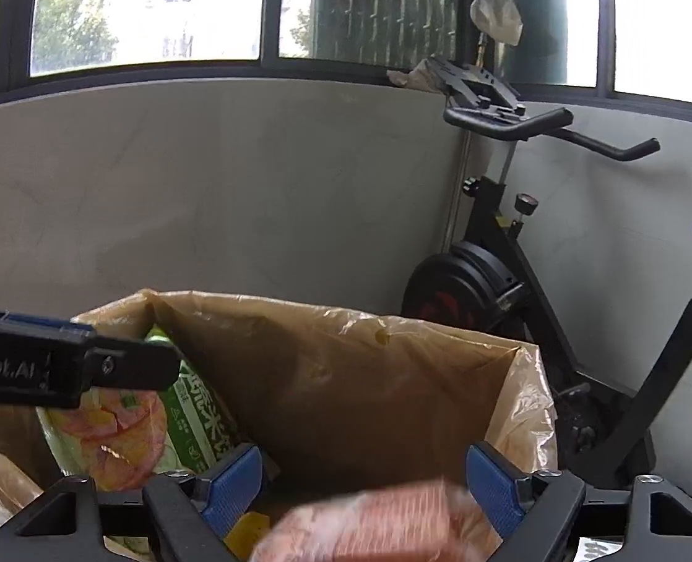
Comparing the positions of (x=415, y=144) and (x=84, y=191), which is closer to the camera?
(x=84, y=191)

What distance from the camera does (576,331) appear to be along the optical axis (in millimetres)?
1207

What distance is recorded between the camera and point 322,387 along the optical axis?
309mm

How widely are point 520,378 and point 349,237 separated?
1.18 metres

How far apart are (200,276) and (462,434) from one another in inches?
41.12

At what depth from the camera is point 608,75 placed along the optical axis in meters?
1.14

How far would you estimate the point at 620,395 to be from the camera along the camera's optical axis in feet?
2.64

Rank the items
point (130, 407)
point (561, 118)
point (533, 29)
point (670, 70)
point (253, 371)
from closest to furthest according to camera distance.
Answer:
point (130, 407) < point (253, 371) < point (561, 118) < point (670, 70) < point (533, 29)

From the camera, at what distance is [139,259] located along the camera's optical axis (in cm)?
110.6

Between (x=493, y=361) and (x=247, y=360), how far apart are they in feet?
0.57

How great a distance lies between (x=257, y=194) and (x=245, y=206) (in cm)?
4.6

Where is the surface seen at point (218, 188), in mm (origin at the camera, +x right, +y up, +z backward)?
(-329, 246, -1161)

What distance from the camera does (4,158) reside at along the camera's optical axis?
33.73 inches

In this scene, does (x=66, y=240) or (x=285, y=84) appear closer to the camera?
(x=66, y=240)

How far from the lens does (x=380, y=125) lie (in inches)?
52.73

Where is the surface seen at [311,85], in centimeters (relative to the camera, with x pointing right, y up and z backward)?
(-9.9, 54.2, -119.7)

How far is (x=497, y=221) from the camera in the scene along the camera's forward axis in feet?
3.52
